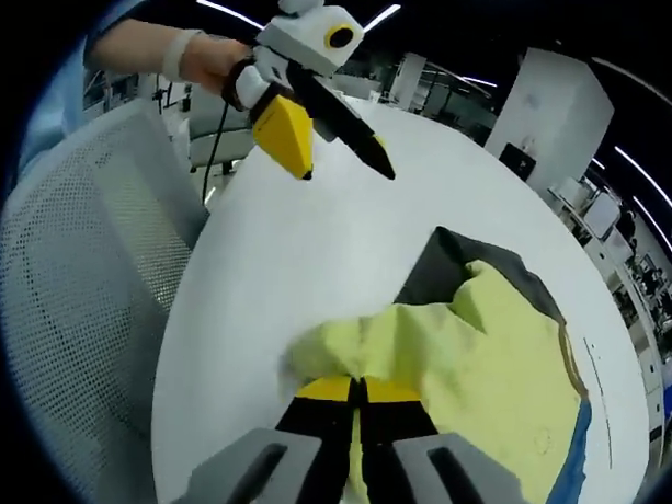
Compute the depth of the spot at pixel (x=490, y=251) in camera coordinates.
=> Roughly 26.0 cm.
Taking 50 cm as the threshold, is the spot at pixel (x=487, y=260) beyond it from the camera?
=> No.
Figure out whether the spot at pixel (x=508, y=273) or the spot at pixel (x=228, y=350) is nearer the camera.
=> The spot at pixel (x=228, y=350).
